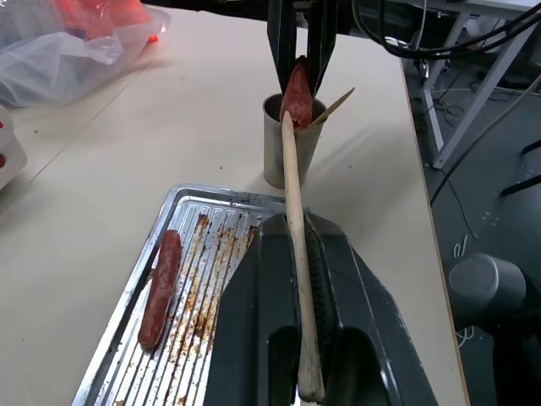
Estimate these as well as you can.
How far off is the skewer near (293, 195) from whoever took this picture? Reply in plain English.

The depth of the skewer near (293, 195) is 10.0 centimetres.

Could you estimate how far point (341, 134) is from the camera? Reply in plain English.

The depth of point (341, 134) is 42.3 centimetres.

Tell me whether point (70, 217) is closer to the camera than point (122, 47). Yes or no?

Yes

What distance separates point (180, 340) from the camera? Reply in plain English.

The picture puts point (180, 340) at a depth of 23.1 centimetres.

